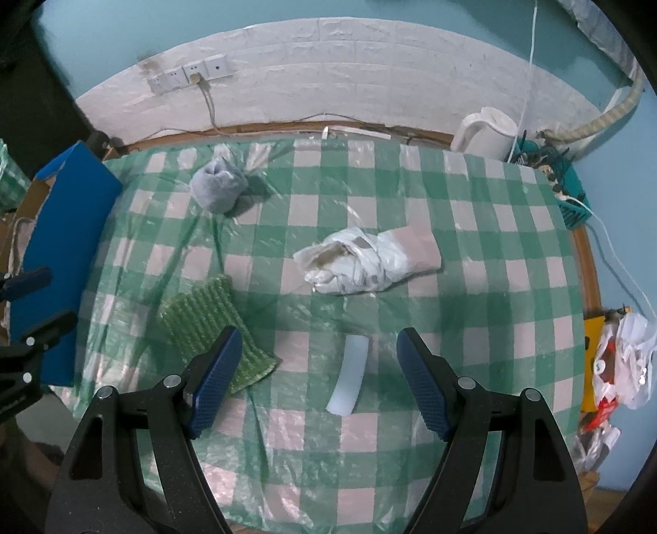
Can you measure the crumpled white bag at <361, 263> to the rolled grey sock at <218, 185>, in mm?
146
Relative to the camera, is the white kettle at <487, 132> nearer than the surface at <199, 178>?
No.
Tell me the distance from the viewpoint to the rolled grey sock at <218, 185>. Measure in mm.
213
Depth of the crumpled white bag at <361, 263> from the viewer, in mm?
189
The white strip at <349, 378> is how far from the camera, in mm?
189
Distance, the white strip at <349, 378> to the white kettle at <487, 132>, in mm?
659
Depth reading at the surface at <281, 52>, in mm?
523
